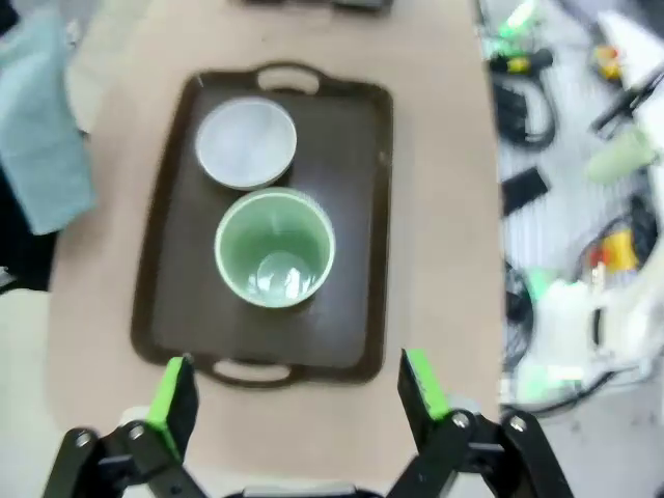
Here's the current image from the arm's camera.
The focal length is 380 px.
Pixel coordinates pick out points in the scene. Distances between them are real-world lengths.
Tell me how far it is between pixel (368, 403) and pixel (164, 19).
I'd say 0.67 m.
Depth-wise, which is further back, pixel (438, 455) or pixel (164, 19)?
Pixel (164, 19) is more distant.
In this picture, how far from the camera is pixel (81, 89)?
Pixel (81, 89) sits about 1.48 m away.
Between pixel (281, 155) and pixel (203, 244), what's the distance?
The distance is about 0.14 m.
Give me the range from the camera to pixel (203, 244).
Depth: 0.43 m.
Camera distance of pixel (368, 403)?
0.41 m, roughly.
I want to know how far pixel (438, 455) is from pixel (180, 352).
Around 0.38 m.
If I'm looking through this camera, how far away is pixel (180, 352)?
It's roughly 0.40 m from the lens.
